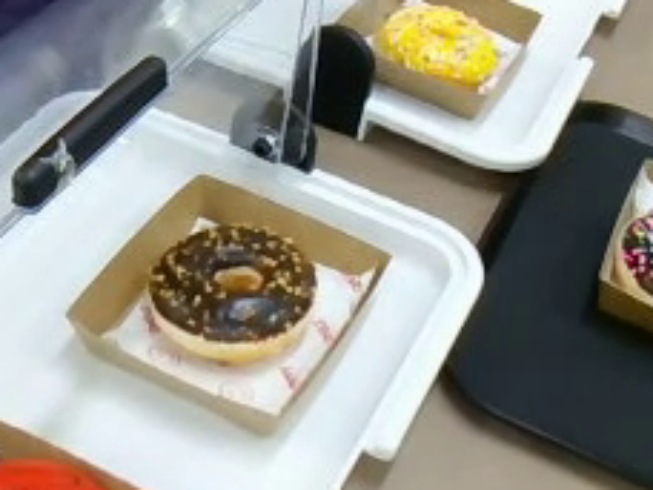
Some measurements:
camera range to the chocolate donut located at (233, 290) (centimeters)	57.1
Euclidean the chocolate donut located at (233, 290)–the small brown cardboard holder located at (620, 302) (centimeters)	23.6
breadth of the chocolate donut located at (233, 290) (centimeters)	9.0
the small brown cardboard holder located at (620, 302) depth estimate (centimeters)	60.6
